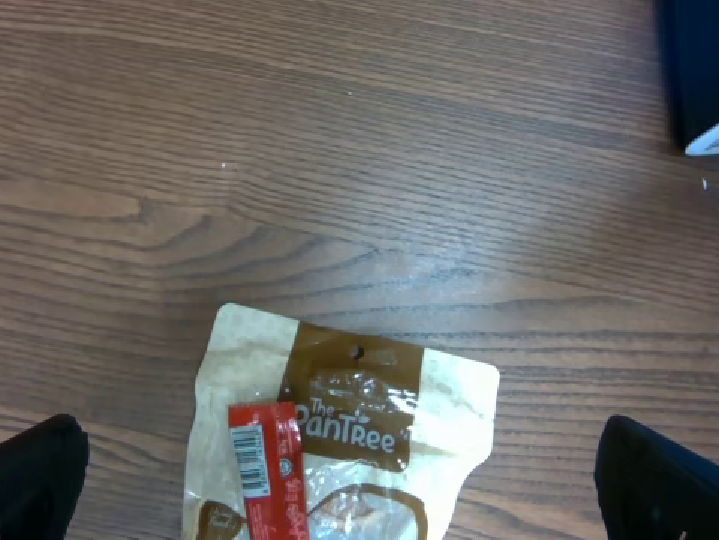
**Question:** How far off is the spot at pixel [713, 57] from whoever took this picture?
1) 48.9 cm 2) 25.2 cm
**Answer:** 2)

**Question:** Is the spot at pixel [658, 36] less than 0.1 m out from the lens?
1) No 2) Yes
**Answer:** 1)

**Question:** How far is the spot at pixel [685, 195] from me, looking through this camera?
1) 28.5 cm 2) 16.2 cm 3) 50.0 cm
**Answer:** 1)

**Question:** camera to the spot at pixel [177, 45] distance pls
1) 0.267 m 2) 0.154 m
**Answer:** 1)

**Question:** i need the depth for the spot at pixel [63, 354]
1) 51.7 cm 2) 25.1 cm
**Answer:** 2)

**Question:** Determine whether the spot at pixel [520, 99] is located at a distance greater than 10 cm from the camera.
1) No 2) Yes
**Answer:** 2)

